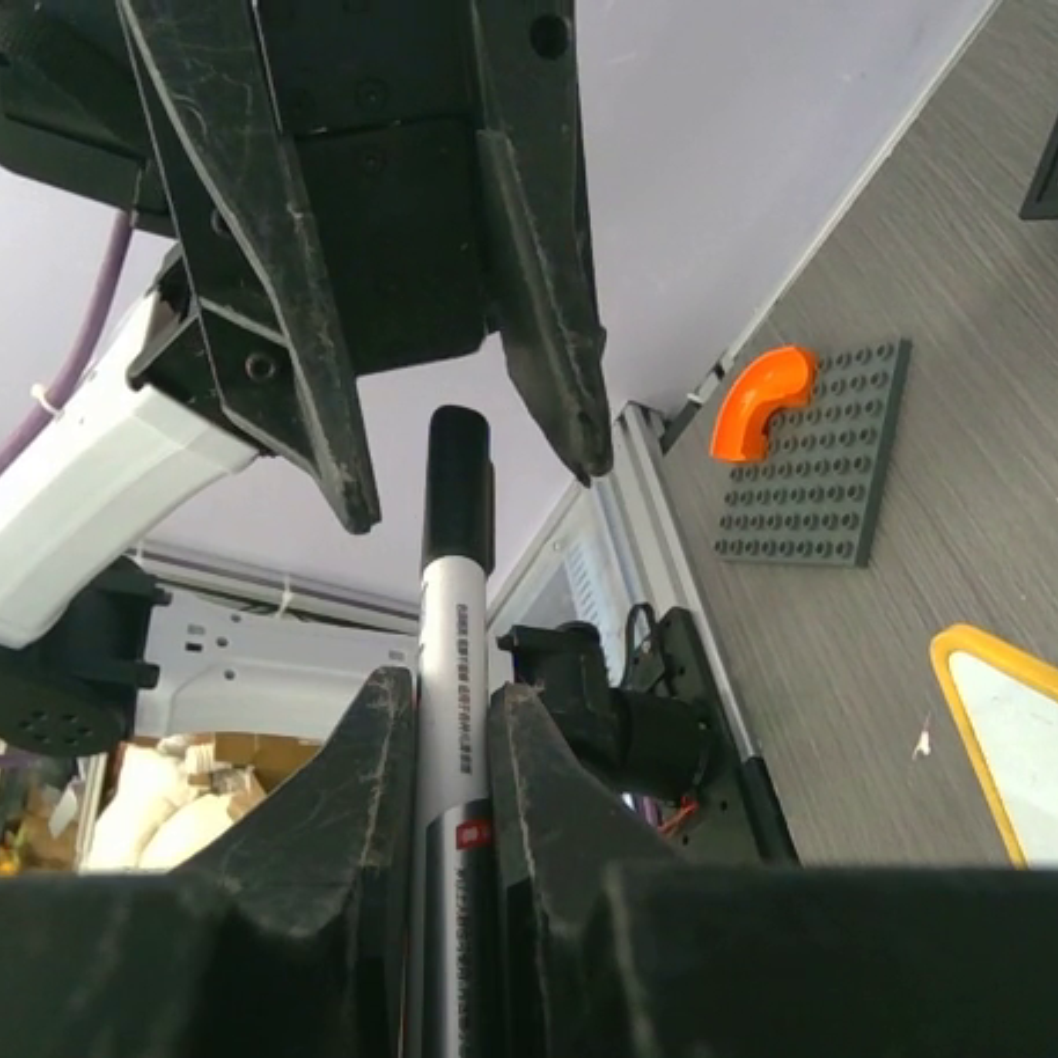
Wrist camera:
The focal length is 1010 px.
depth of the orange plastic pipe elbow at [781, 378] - 610 millimetres.
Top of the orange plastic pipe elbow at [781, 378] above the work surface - 29 millimetres.
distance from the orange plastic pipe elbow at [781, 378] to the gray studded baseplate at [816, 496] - 81 millimetres.
